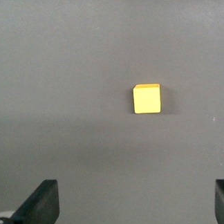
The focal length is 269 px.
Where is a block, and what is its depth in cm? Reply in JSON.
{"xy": [147, 98], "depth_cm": 51.9}
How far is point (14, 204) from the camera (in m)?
0.63
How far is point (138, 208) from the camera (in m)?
0.62
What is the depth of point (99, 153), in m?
0.60
